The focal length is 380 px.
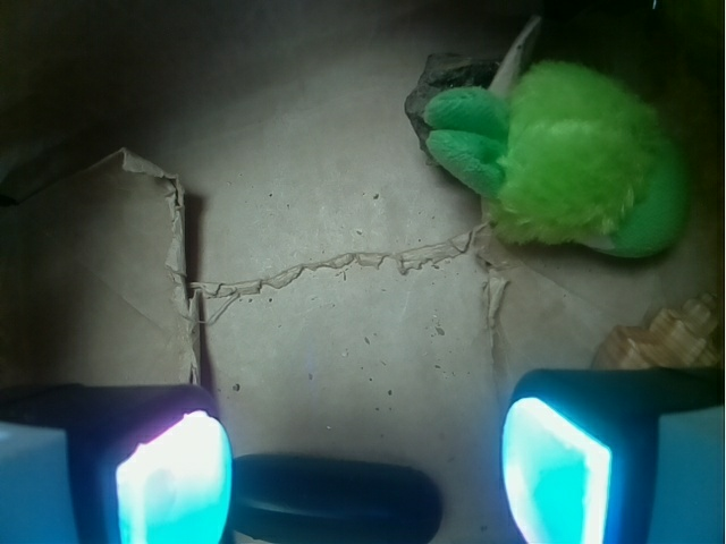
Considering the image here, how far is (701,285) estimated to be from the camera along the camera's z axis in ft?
0.346

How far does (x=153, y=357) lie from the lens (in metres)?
0.139

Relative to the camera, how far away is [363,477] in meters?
0.118

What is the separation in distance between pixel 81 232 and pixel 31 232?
0.029 metres

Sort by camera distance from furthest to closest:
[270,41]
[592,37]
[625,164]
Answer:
[270,41] > [592,37] > [625,164]

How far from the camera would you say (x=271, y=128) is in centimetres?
14.3

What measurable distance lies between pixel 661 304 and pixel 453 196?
2.92 inches

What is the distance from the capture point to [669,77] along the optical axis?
9.8cm

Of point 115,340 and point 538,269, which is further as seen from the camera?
point 115,340

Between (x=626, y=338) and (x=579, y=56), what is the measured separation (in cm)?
8.9

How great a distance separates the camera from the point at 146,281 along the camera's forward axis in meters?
0.142

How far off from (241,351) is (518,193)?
0.104 m

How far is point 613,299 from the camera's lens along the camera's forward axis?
0.114m

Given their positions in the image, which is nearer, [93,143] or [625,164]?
[625,164]

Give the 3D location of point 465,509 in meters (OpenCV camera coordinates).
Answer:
(0.039, 0.075, 0.116)

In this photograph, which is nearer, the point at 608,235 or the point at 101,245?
the point at 608,235

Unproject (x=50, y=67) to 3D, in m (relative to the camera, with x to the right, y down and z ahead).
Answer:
(-0.103, -0.073, 0.119)

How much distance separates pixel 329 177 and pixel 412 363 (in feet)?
0.237

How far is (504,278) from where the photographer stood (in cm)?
12.1

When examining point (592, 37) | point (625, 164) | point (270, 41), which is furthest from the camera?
point (270, 41)

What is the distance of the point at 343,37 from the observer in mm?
134

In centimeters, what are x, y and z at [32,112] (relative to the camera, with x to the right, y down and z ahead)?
(-11.9, -6.3, 13.0)

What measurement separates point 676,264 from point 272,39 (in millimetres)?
157
